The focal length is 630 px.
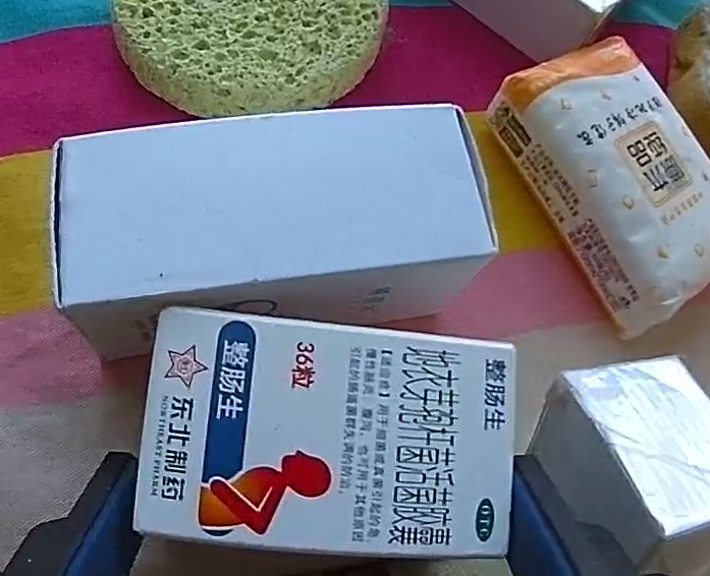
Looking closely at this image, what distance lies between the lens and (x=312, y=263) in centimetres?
11.1

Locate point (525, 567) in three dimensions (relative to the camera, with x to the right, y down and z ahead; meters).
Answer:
(0.030, 0.048, 0.098)

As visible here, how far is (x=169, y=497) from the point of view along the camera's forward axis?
9.5 centimetres

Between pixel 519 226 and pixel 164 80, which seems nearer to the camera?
pixel 164 80

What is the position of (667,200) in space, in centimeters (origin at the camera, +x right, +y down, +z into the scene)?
(8.2, -2.3, 14.9)

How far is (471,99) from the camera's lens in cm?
18.0

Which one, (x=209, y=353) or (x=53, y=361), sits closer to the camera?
(x=209, y=353)

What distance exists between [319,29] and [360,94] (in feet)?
0.075

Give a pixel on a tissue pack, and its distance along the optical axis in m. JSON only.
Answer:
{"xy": [620, 185], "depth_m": 0.147}

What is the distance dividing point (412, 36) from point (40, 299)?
0.132 m

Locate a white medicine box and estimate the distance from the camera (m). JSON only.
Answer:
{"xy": [330, 409], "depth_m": 0.104}

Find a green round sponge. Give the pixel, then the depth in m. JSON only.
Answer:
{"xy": [249, 7], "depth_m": 0.158}

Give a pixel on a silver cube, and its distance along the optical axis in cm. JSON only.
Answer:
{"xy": [646, 470], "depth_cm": 10.2}

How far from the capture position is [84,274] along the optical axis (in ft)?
0.338

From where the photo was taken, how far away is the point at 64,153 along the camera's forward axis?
10.8cm

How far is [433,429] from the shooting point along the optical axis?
10.7cm

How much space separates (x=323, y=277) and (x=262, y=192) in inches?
0.76

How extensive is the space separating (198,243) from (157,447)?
0.119 feet

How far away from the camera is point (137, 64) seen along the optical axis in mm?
151

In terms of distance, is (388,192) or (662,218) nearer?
(388,192)

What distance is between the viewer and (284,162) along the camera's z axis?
11.6 centimetres

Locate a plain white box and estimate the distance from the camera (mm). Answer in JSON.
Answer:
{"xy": [269, 216], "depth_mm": 112}
